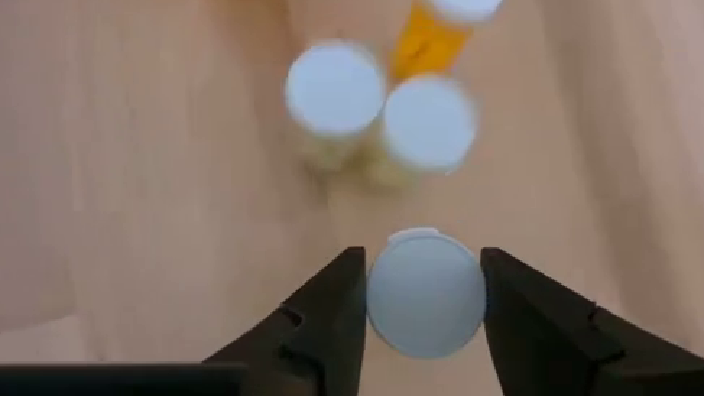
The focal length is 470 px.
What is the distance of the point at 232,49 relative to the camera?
189 mm

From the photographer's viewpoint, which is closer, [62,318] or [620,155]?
[62,318]

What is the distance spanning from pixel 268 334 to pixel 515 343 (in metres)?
0.045

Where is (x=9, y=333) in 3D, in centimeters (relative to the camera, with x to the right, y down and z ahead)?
(-11.5, 4.5, 16.6)

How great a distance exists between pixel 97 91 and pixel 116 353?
0.096 meters

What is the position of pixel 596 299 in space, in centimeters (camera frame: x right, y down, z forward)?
(10.2, 4.3, 18.9)

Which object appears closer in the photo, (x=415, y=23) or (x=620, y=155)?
(x=415, y=23)

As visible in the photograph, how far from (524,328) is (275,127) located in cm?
13.2

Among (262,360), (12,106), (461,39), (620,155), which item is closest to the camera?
(262,360)

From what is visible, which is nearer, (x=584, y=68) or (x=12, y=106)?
(x=12, y=106)

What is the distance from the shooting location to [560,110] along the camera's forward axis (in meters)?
0.200

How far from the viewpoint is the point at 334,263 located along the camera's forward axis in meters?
0.095

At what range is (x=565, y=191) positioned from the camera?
19.4cm

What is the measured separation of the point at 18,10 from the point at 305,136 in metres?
0.133

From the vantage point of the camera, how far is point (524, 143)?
0.195m

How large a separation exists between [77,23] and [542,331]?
0.645ft

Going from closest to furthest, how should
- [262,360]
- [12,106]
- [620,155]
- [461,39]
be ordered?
[262,360], [461,39], [12,106], [620,155]

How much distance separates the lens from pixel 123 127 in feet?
0.591

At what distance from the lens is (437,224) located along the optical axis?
18.7cm

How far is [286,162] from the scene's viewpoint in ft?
0.605

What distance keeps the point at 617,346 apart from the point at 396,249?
0.160 feet

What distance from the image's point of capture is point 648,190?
0.198 m

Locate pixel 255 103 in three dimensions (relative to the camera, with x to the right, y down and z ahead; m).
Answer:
(-0.038, -0.037, 0.187)
